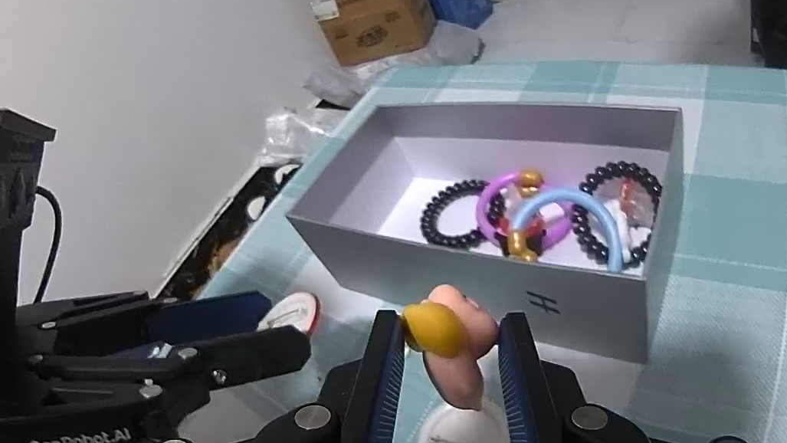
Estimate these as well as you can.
To get the yellow cap seen at (434,329) over to the box seen at (375,11), would it have to move closer to the camera or farther from the camera?
1. farther
2. closer
=> 1. farther
Compared to the yellow cap seen at (434,329), which way vertically is the plastic bag seen at (451,46) in the image, down or up?
1. down
2. up
=> 2. up
Is the width of the yellow cap seen at (434,329) under 30 mm?
1. No
2. Yes
=> 2. Yes
If the gripper picked up the plastic bag seen at (451,46), would it bring it closer to the camera or farther from the camera to place it at the yellow cap seen at (434,329)?
1. farther
2. closer
=> 2. closer
Which direction in the image, down or up, should the box seen at (375,11) be moved toward the yellow cap seen at (434,329)?
1. down
2. up
=> 1. down
